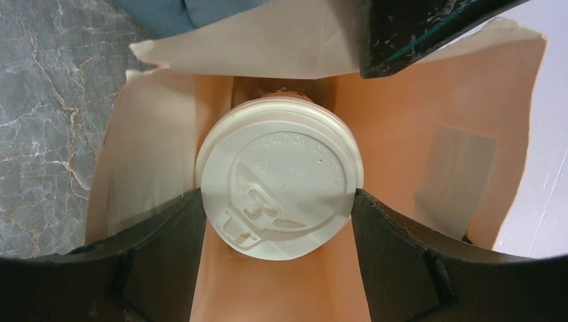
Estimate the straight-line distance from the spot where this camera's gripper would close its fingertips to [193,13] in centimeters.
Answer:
21.9

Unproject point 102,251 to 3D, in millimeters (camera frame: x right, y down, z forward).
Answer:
(-45, 22, 71)

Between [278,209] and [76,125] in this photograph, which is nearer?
[278,209]

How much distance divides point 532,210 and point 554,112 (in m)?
0.166

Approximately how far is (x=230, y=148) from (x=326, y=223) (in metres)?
0.061

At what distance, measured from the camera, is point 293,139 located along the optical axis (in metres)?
0.130

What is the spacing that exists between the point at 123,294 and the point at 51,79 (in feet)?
0.800

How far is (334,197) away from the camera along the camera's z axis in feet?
0.460

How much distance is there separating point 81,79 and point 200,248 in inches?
8.16

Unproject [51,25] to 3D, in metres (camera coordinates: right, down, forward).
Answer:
(-0.181, -0.107, 0.225)

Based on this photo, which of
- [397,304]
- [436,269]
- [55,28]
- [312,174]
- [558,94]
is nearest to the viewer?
[436,269]

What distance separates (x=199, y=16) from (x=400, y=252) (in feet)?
0.924

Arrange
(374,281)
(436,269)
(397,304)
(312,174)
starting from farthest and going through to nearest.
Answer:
1. (312,174)
2. (374,281)
3. (397,304)
4. (436,269)

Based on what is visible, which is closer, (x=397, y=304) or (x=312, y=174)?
(x=397, y=304)

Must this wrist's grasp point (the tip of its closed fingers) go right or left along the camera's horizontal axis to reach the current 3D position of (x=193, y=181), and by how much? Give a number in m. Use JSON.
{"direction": "left", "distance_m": 0.043}

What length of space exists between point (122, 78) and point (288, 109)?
0.209 meters

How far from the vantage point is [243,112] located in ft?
0.417

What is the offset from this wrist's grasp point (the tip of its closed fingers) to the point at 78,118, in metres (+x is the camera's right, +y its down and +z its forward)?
(-0.176, -0.055, 0.101)

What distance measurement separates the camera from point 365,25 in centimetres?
8.5

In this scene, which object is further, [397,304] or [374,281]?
[374,281]

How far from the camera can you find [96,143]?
0.263 m

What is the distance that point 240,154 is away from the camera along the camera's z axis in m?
0.133

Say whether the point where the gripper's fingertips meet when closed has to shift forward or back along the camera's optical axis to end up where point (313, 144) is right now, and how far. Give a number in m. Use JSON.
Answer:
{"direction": "back", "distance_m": 0.019}

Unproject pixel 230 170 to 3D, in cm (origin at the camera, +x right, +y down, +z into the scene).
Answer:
(-2.4, 0.4, 13.7)

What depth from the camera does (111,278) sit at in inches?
2.49

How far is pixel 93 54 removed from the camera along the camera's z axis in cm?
24.5

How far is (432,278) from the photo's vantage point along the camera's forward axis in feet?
0.225
